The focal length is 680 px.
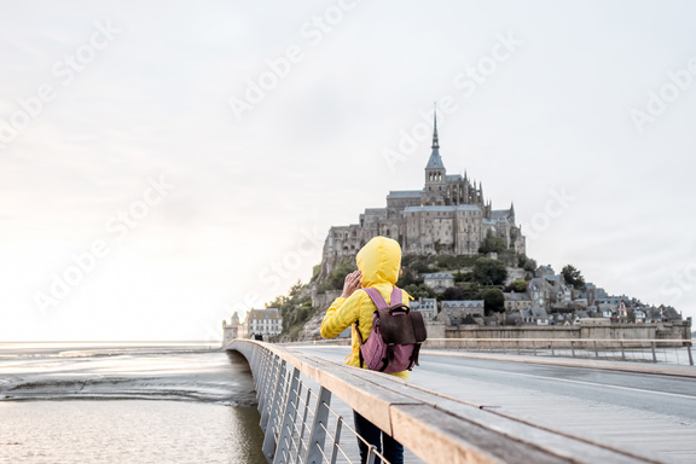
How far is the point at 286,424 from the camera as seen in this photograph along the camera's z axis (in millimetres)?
5961

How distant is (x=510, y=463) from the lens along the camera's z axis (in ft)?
3.75

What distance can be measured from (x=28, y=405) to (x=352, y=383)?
689 inches

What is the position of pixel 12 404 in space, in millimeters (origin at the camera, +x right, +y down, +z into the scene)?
(-8930, 4636, 18181)

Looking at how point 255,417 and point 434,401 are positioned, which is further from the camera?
point 255,417

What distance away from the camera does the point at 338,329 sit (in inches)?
163

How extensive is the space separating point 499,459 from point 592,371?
55.1 feet

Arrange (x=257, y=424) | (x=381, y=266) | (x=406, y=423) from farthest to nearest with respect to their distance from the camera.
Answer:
1. (x=257, y=424)
2. (x=381, y=266)
3. (x=406, y=423)

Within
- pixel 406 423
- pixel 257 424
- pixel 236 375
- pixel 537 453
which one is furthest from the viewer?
pixel 236 375

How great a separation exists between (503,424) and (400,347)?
2686mm

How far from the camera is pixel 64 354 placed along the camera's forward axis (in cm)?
7404

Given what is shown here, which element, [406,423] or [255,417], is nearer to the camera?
[406,423]

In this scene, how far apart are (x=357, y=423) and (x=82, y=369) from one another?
109ft

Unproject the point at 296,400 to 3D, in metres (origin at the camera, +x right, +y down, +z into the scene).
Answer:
(-0.41, 1.38, 5.46)

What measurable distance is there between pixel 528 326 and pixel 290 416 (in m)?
63.1

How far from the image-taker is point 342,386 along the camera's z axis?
2.91 m

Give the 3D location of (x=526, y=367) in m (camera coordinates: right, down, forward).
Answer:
(4.81, 3.70, 18.07)

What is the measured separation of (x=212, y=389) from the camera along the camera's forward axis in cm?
2105

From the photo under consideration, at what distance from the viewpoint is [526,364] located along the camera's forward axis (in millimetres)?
19805

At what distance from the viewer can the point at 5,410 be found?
16554 millimetres

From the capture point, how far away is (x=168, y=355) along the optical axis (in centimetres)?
6504

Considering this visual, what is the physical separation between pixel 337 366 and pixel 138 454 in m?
6.90

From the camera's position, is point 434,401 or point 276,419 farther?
point 276,419
